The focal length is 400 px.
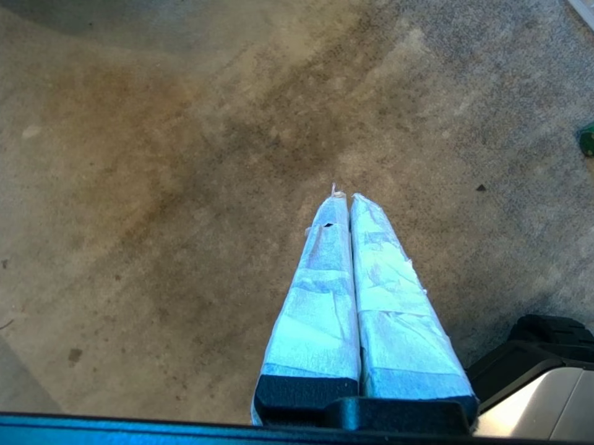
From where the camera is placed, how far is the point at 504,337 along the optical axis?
591 mm

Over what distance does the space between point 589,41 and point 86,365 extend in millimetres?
902

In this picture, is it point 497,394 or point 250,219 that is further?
point 250,219

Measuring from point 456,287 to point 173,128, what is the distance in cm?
48.7

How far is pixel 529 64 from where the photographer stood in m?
0.583

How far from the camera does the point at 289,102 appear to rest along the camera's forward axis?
0.595 metres

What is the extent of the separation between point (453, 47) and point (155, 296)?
58.2 centimetres

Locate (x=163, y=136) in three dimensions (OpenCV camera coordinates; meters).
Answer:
(-0.199, -0.128, 0.602)

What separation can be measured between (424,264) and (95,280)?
498mm

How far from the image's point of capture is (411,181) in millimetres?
592

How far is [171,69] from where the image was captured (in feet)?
1.967

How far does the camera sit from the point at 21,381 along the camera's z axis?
0.617m

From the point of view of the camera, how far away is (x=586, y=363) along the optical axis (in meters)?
0.365

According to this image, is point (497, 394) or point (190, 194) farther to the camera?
point (190, 194)

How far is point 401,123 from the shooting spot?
591 millimetres

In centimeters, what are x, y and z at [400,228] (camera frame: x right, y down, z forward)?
(15.5, 0.9, 59.2)

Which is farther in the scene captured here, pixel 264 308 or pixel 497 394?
pixel 264 308

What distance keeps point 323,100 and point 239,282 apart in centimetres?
30.1

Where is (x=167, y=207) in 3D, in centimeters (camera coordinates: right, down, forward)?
(-19.3, -2.2, 60.3)

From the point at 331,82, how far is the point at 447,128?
186mm

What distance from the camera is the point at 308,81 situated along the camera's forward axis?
59.4cm
